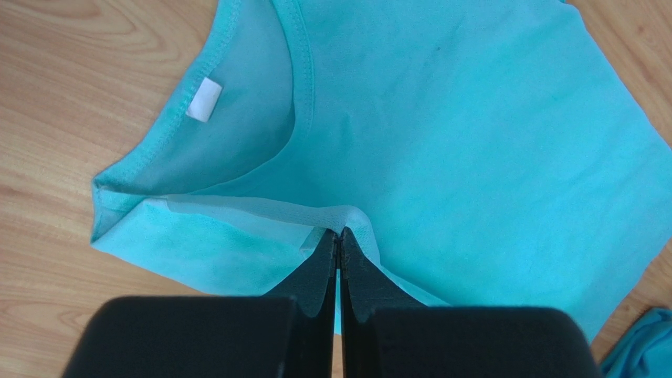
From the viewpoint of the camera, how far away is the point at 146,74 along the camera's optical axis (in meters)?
0.213

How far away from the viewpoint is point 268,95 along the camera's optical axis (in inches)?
9.40

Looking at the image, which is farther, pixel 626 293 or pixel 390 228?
pixel 626 293

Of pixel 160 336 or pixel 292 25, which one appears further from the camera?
pixel 292 25

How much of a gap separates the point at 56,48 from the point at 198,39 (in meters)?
0.078

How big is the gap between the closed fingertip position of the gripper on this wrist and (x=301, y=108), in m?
0.130

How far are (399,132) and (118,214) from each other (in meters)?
0.215

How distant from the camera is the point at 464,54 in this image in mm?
273

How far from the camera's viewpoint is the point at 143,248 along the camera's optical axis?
240 mm

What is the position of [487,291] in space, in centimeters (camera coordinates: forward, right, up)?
(37.1, 16.0, -10.8)

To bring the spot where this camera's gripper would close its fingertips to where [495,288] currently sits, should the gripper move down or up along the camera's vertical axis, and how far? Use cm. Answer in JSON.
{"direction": "down", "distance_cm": 8.7}

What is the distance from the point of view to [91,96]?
208mm

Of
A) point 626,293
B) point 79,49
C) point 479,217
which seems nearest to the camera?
point 79,49

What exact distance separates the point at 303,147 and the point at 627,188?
38.1 centimetres

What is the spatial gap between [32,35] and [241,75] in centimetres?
11.4

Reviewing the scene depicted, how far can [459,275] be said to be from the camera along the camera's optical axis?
1.151ft

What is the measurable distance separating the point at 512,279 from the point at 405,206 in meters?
0.174

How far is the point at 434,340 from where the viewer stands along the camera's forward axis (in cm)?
3.1

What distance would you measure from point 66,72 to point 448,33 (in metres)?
0.260

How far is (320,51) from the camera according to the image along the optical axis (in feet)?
0.785

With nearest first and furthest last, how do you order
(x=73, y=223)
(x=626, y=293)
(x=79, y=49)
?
(x=79, y=49) → (x=73, y=223) → (x=626, y=293)

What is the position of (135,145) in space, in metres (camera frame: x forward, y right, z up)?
(0.224, -0.136, 0.031)

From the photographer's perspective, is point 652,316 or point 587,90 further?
point 652,316

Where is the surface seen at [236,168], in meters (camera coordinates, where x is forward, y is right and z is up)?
(0.248, -0.076, 0.017)

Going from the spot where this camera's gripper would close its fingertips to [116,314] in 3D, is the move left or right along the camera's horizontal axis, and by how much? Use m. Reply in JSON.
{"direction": "left", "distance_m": 0.021}

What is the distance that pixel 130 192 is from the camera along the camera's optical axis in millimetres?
230

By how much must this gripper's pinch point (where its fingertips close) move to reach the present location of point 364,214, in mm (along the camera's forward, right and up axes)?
(142, 21, 0)
